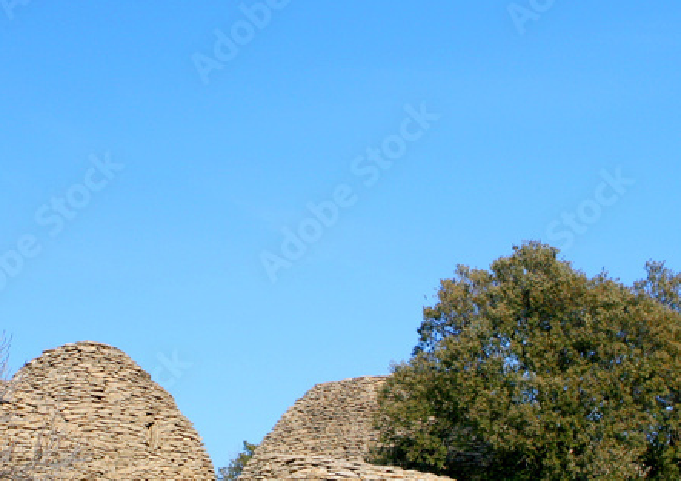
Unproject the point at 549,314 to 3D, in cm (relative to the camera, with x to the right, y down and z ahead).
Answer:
(470, 170, 2951)

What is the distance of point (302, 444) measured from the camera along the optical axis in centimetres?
3539

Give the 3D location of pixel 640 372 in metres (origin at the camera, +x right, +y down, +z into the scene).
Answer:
(6.24, 2.80, 27.48)

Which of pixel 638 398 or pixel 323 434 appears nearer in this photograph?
pixel 638 398

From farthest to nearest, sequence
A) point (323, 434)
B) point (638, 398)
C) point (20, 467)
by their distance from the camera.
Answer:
1. point (323, 434)
2. point (638, 398)
3. point (20, 467)

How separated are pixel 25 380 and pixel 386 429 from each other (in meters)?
9.16

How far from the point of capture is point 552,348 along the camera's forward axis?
28.7 meters

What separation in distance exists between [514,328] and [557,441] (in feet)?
10.2

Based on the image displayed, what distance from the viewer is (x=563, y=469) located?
89.4 ft

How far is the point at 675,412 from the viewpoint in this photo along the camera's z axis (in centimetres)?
2722

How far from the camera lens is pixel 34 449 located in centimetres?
2421

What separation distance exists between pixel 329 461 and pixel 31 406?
649 cm

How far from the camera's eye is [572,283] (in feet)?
96.5

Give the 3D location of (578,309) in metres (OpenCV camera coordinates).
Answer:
(5.28, 1.57, 29.13)

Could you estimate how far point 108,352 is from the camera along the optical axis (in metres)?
26.0

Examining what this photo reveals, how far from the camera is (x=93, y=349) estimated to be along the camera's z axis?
25832mm

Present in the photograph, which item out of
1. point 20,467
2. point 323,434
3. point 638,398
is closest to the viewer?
point 20,467

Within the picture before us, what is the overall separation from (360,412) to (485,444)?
657 centimetres

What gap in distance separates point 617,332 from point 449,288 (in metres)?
4.20

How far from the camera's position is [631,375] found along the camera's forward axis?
2749 centimetres

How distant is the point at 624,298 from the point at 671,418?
310cm

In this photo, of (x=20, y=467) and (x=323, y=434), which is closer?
(x=20, y=467)
